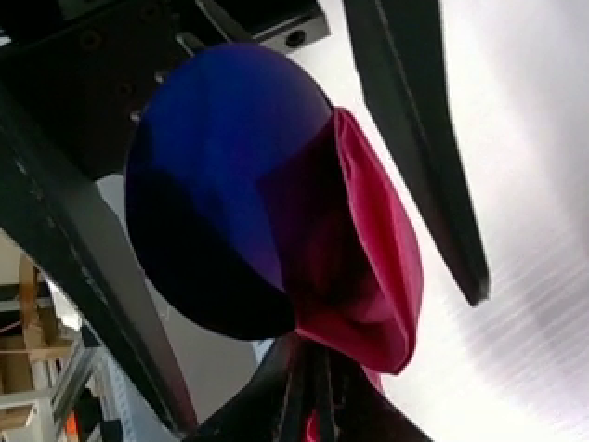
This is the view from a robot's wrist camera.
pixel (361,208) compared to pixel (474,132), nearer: pixel (361,208)
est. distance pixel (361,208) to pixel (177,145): 1.2 inches
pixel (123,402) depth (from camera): 32.7 inches
